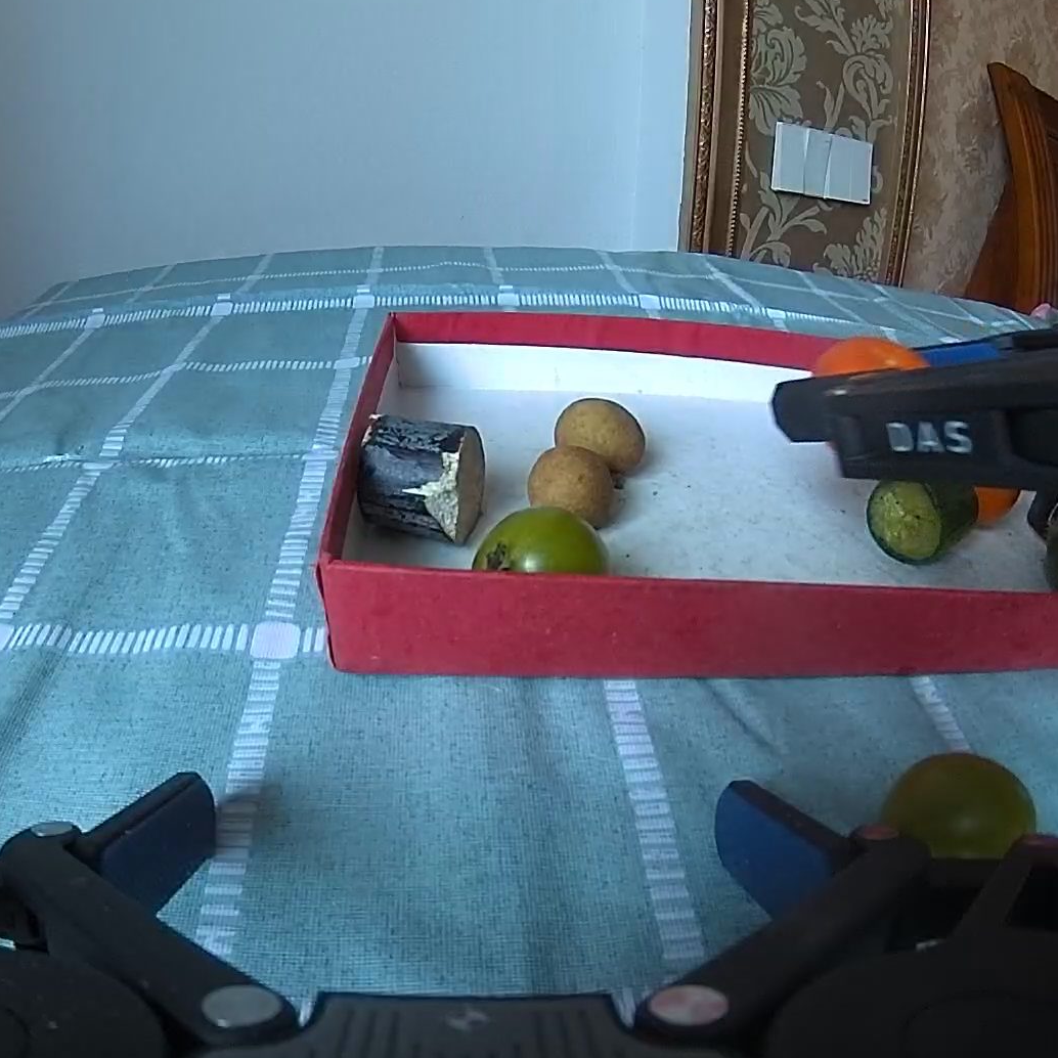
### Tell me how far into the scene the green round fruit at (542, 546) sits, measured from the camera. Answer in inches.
6.9 in

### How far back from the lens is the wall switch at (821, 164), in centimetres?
76.4 cm

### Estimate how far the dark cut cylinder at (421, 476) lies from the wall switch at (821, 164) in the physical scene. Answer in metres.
0.880 m

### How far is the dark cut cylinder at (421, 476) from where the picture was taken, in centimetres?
20.9 cm

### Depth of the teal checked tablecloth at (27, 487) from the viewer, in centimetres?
26.4 cm

